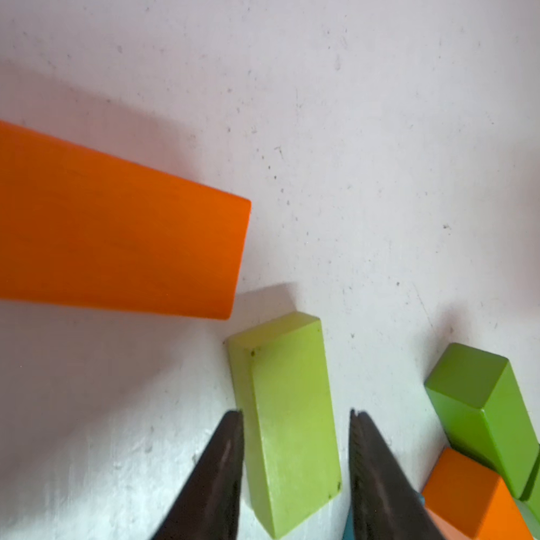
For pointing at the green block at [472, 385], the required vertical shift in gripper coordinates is down.
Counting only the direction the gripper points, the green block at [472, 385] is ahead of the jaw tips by 57 mm.
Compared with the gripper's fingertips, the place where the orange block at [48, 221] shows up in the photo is higher.
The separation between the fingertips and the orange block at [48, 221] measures 74 mm.
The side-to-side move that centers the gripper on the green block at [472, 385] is 83 mm to the right.
